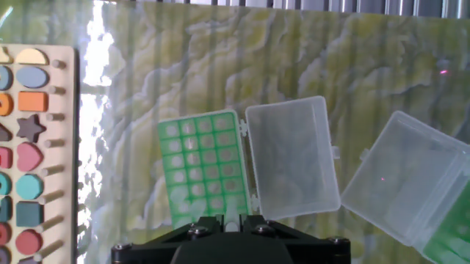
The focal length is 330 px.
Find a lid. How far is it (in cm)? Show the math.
Position in the image: (288, 124)
Edges: (284, 102), (301, 214)
Size in pixels = √((301 − 284)² + (214 − 102)²) = 113 px
Actual size ≈ 16.6 cm
Depth = focal length × actual size / size in pixels = 330 × 16.6 / 113 = 48.5 cm
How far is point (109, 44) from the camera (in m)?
0.488
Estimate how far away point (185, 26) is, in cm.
48.2
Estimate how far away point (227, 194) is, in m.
0.355
